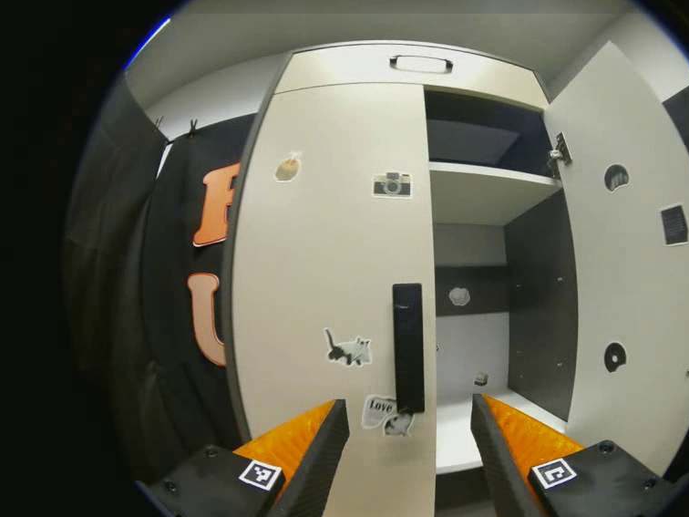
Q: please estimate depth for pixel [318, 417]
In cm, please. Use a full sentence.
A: Measured from the camera, pixel [318, 417] is 12.0 centimetres away.
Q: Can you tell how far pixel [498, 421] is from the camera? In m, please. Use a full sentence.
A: Pixel [498, 421] is at a depth of 0.093 metres.
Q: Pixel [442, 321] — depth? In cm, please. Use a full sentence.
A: The range from the camera to pixel [442, 321] is 58.3 centimetres.
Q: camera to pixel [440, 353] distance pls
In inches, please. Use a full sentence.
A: From the lens, pixel [440, 353] is about 22.8 inches away.
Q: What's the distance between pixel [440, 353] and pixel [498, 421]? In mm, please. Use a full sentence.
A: The actual distance between pixel [440, 353] and pixel [498, 421] is close to 529 millimetres.
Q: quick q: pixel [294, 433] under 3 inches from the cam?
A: no
